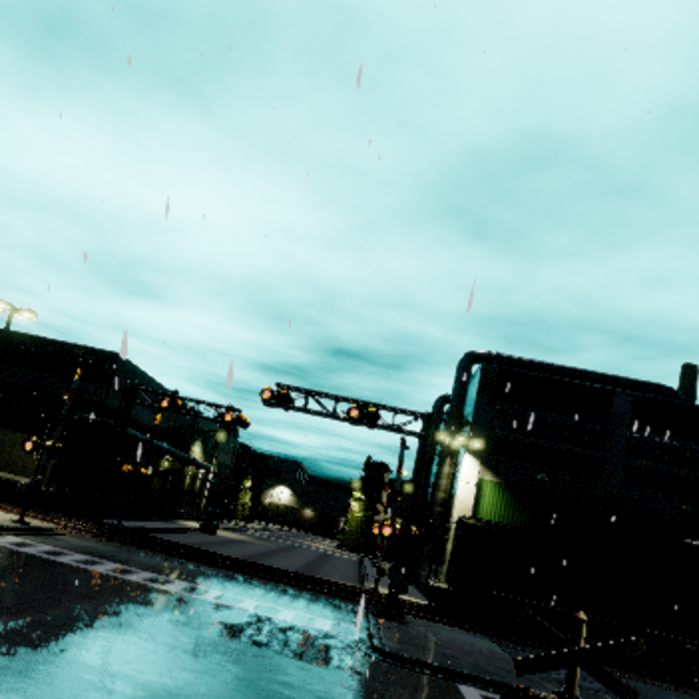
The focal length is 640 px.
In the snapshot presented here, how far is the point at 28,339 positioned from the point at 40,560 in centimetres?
2526

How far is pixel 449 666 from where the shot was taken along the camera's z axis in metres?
18.6

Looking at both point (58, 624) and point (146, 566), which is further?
point (146, 566)

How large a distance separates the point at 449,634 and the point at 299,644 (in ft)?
34.6

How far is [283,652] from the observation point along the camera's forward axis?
16.1 meters

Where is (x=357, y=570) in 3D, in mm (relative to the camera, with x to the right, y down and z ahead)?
(496, 20406, 56560)

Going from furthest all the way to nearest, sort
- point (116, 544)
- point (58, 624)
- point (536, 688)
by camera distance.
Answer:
point (116, 544) > point (536, 688) > point (58, 624)

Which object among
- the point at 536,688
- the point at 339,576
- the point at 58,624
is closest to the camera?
the point at 58,624

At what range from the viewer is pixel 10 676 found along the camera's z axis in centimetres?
934

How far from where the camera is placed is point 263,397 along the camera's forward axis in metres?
29.2

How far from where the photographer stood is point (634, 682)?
2679 centimetres

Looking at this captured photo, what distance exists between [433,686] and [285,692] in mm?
5794

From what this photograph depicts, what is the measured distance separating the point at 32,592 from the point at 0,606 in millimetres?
2267

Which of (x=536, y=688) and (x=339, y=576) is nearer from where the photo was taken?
(x=536, y=688)

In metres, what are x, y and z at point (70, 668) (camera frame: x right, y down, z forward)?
(-4.95, 5.72, 10.47)

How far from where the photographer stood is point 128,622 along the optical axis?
14938mm

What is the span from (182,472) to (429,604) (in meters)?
32.7

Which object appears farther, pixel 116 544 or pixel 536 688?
pixel 116 544

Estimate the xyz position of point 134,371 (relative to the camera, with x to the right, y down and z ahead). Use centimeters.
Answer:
(-1564, 193, 4451)

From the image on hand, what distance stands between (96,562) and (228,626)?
8.37 meters

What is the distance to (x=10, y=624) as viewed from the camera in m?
12.1

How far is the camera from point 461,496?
3848 centimetres

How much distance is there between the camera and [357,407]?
29.0 meters
